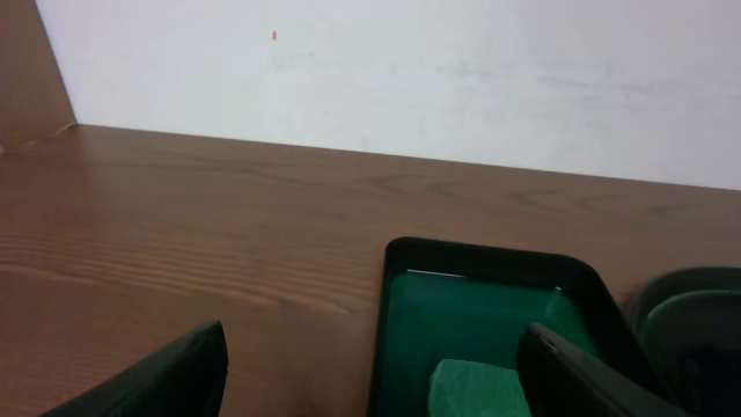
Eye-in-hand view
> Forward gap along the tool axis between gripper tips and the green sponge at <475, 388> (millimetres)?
Approximately 91 millimetres.
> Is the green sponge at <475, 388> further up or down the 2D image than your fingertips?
In the 2D image, the green sponge at <475, 388> appears further down.
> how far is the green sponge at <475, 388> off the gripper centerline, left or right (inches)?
It's 2.6 inches right.
